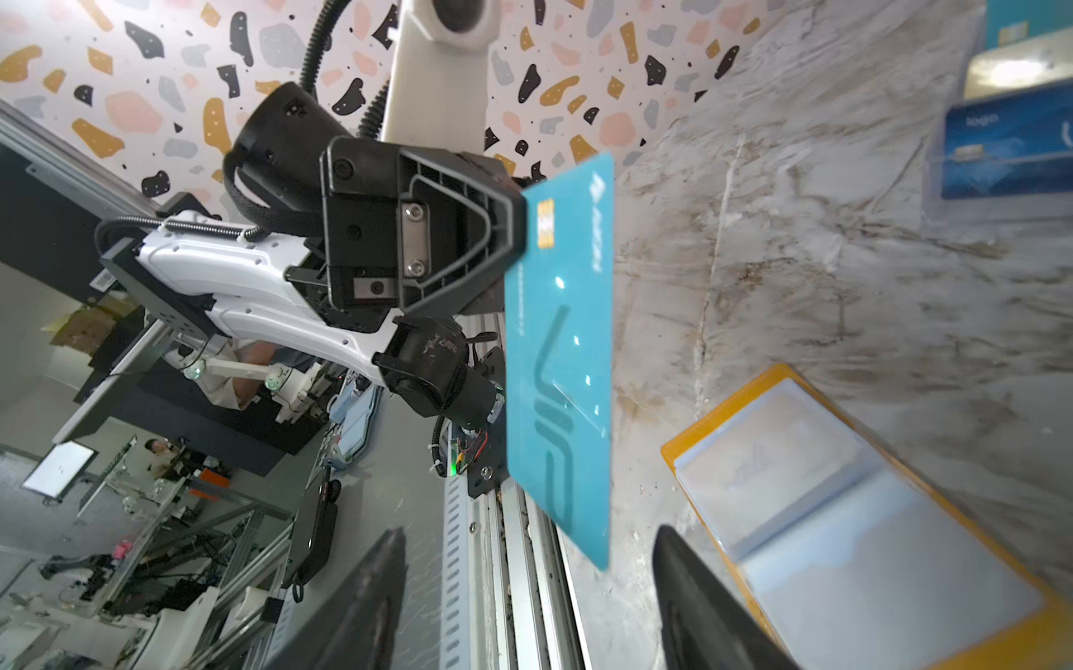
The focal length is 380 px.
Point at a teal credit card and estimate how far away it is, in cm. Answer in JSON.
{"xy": [556, 287], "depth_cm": 9.7}
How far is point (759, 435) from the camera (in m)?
0.240
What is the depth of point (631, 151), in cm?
64.3
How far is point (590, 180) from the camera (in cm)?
8.2
